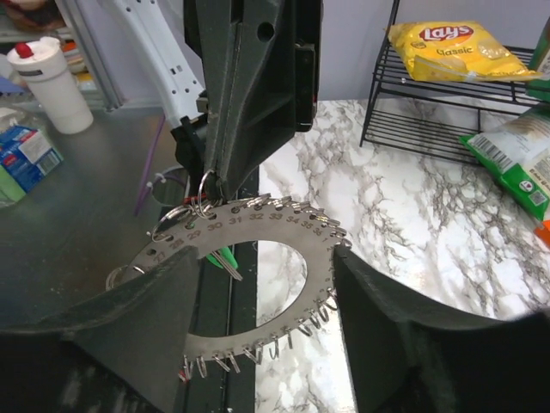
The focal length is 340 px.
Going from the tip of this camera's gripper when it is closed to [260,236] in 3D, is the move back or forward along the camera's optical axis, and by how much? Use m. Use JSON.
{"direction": "forward", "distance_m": 0.022}

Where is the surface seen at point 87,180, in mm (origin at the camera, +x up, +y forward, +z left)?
(52, 617, 350)

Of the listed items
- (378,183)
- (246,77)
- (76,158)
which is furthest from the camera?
(76,158)

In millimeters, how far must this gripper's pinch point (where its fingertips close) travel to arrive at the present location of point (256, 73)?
83

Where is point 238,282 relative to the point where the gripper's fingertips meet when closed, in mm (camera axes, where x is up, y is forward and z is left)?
(-86, 331, 49)

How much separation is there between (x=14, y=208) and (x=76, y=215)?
11.7 cm

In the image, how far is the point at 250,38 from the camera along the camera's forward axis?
6.25 inches

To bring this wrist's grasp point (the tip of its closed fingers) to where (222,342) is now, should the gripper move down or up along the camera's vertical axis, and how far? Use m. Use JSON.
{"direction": "down", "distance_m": 0.065}

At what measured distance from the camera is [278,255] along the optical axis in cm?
50.5

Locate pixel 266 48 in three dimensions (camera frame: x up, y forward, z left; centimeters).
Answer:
(7.5, 15.8, 0.5)

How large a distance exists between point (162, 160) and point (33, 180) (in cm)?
22.8

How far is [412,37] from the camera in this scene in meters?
0.559

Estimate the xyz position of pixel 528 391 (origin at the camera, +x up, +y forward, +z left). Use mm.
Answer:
(-21, 39, -29)

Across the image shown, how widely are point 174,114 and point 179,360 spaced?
406 millimetres

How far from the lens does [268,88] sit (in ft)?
0.619

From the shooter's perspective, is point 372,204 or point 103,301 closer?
point 103,301

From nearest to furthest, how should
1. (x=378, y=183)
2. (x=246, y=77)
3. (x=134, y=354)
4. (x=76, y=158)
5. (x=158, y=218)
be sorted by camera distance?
(x=134, y=354) → (x=246, y=77) → (x=158, y=218) → (x=378, y=183) → (x=76, y=158)

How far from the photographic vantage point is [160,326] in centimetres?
10.1

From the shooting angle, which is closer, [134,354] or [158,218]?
[134,354]

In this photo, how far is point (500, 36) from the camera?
678 millimetres

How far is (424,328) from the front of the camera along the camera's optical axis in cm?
5.8

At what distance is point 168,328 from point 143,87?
2.519 ft

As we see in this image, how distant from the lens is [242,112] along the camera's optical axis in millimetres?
157

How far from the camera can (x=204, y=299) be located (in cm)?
46.3

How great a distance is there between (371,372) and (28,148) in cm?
68.5

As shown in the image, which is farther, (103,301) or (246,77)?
(246,77)

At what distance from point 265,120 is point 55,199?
0.551 metres
